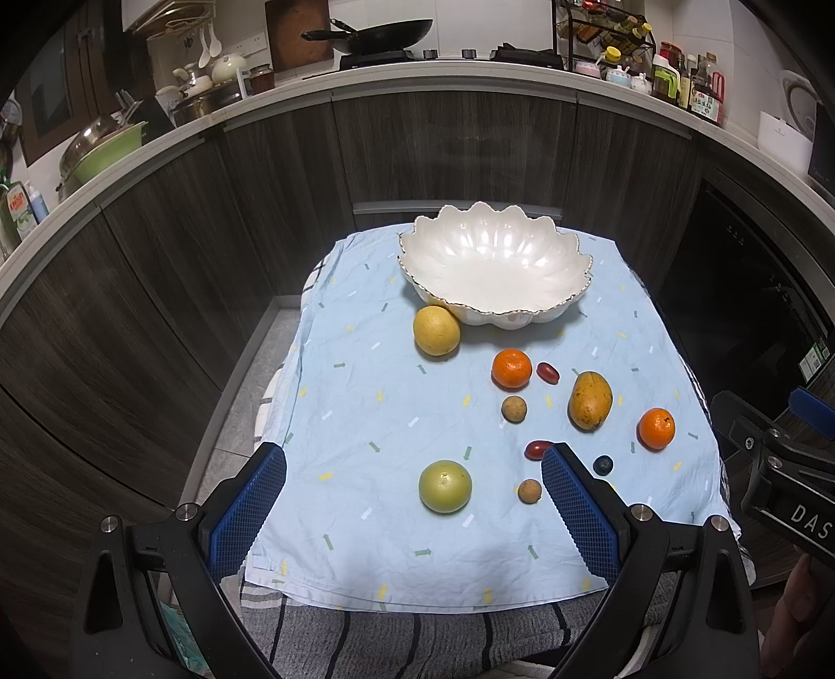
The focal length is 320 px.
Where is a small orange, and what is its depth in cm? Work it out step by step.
Position in the image: (511, 371)
Endpoints: (491, 369), (532, 369)
Size in pixels = 532 - 491 = 41 px
Physical size ~ 4.6 cm
Depth = focal length * physical size / size in pixels = 320 * 4.6 / 41 = 35.9 cm
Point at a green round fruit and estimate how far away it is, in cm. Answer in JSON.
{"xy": [444, 487], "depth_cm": 25.3}
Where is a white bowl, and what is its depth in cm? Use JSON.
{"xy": [505, 269], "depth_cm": 49.4}
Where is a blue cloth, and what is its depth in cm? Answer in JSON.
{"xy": [364, 411], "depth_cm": 34.8}
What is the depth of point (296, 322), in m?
1.142
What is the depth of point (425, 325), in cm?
36.7
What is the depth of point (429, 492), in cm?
25.5
